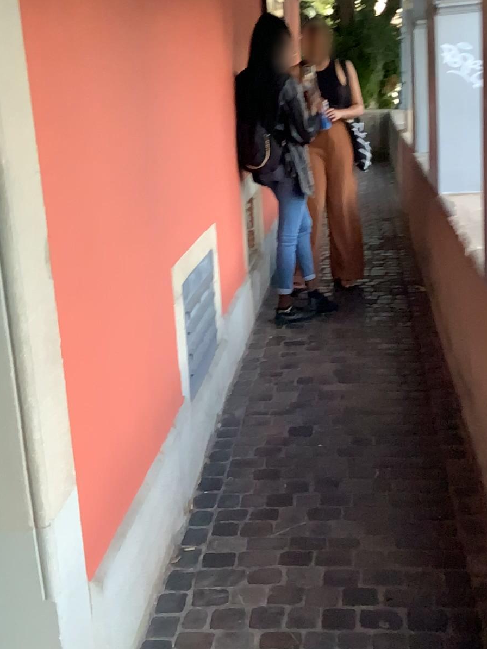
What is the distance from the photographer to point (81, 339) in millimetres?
1885

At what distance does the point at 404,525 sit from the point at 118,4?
1708 millimetres

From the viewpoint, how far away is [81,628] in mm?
1835

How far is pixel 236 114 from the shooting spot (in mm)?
4221

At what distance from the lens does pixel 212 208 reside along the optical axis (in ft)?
11.5

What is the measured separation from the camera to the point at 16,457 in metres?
1.67

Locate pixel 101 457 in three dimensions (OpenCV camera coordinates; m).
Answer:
(-0.33, 0.31, 2.05)

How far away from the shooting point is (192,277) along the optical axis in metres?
3.10

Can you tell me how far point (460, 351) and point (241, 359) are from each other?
106 cm

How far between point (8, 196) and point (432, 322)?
3.18 m

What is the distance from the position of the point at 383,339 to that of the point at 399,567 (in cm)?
198

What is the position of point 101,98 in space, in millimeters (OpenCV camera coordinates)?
(-330, -528, 2022)

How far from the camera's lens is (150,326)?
2.48m

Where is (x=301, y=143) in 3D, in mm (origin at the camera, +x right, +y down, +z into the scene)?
(305, -950, 4489)

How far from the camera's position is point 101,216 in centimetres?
204

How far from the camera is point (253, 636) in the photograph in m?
2.21
